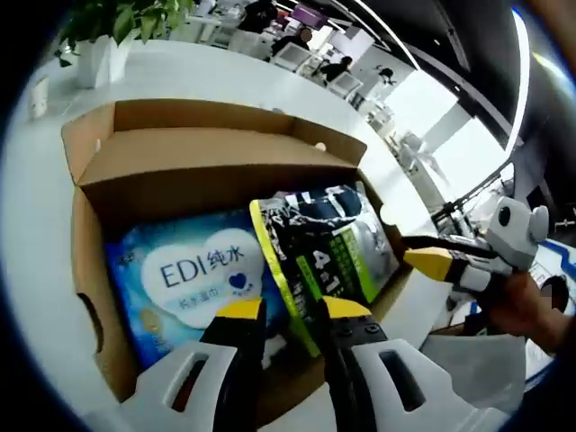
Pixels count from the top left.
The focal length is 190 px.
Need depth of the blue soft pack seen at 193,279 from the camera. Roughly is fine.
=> About 13 cm
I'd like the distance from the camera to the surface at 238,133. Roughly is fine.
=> About 24 cm
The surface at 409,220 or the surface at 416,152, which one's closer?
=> The surface at 409,220
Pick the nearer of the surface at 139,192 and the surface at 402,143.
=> The surface at 139,192
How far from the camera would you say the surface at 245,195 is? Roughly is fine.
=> About 17 cm
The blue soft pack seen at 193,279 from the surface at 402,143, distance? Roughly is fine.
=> About 464 cm
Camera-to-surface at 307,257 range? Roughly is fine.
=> About 14 cm
